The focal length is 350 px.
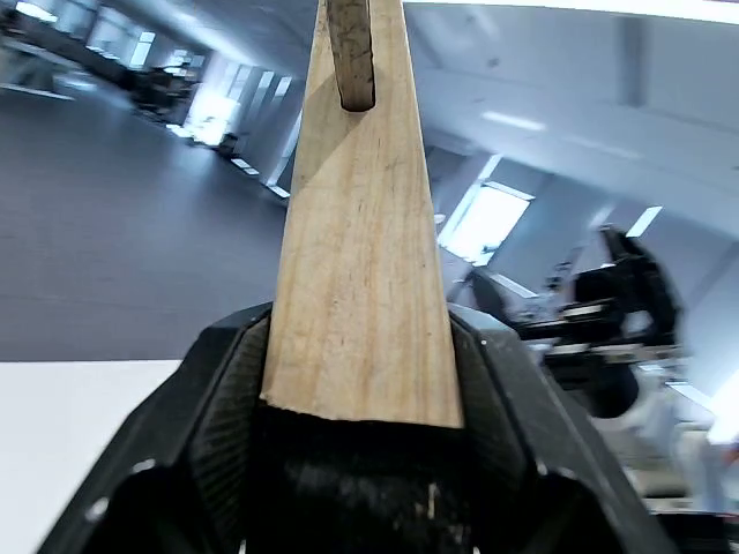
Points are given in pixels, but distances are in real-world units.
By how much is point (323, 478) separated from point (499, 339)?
0.043 meters

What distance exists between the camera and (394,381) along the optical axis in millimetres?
70

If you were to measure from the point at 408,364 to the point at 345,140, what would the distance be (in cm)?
6.8

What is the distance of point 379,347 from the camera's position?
2.91 inches

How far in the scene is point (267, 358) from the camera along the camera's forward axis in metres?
0.075

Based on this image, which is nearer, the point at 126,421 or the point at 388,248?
the point at 126,421

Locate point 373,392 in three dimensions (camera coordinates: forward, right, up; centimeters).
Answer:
(6.9, 0.1, -1.9)

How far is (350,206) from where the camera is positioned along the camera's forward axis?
3.66 inches

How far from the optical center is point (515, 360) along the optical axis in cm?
6.7

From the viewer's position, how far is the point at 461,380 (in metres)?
0.070

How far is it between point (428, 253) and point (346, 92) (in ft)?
0.196

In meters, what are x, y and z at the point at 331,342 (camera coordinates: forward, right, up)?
(0.075, -0.008, -0.010)

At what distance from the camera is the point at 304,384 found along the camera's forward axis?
0.231 ft

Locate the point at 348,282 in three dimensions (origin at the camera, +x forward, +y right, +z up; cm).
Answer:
(8.2, -0.5, 0.3)

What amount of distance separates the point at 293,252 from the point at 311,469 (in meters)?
0.050

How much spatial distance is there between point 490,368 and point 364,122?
0.080m

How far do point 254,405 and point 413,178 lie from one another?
0.071 m

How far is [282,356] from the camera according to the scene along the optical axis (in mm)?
74

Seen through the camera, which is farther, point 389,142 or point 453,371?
point 389,142

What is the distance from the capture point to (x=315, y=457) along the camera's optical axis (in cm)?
6.7
